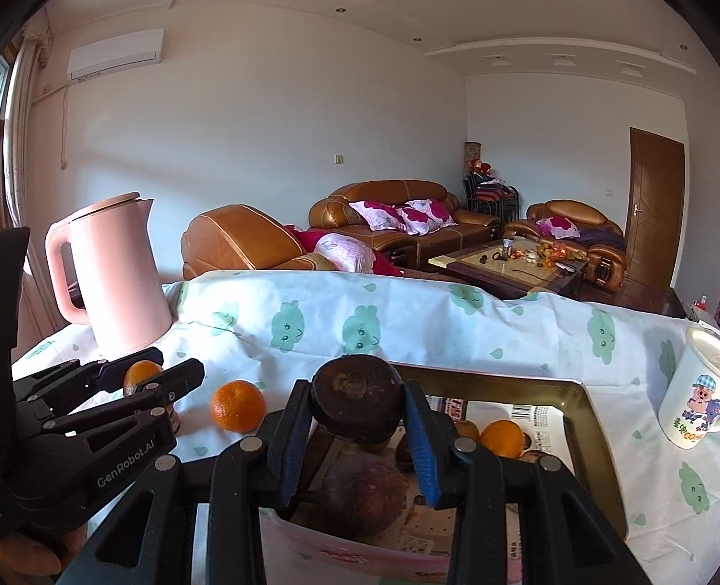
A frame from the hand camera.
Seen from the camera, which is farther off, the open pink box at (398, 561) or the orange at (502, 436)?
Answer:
the orange
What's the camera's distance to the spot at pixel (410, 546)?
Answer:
4.8 in
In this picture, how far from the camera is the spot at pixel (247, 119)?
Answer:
79.9 in
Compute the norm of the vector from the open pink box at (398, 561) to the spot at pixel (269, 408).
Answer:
7.0 in
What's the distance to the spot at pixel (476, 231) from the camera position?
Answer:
116.1 in
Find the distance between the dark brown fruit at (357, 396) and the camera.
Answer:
4.2 in
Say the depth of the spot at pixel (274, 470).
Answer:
2.6 in
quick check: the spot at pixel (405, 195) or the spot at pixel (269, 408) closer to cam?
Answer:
the spot at pixel (269, 408)
